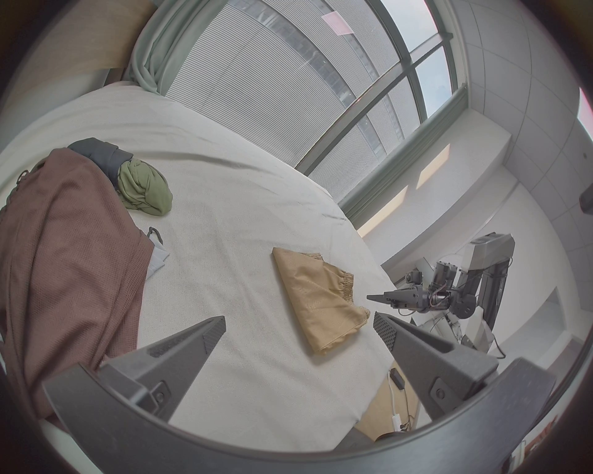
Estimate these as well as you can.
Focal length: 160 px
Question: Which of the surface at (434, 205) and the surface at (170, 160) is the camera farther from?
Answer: surface at (434, 205)

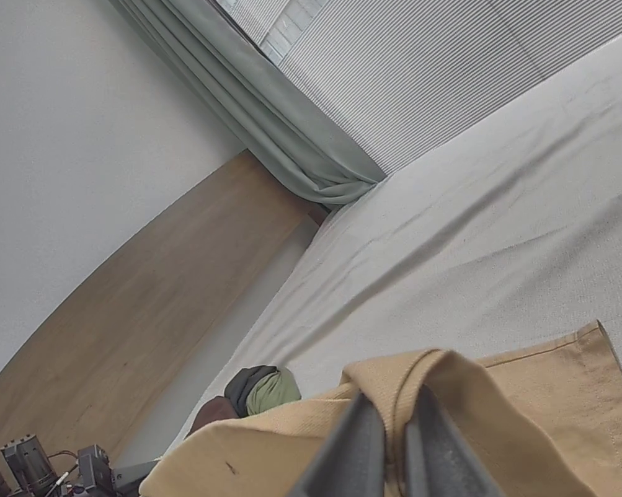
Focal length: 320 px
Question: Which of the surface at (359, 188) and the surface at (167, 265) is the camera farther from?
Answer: surface at (359, 188)

